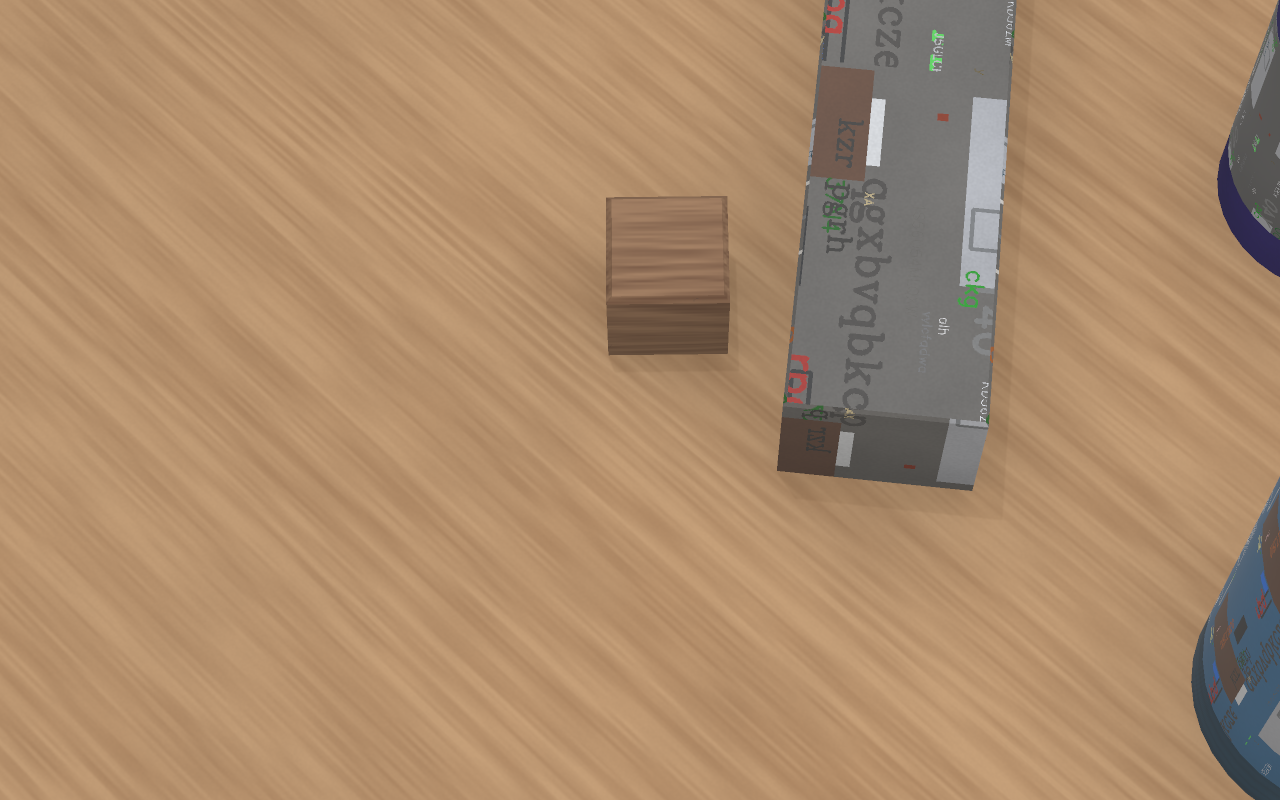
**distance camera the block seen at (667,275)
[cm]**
Estimated at 62.3 centimetres.

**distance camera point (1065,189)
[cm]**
Estimated at 66.6 centimetres.

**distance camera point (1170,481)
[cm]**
Estimated at 63.0 centimetres.

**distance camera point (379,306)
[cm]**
Estimated at 65.3 centimetres.

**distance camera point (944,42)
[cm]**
Estimated at 64.1 centimetres.

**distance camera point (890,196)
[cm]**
Estimated at 62.2 centimetres.

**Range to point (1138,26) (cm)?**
68.7 centimetres or so.

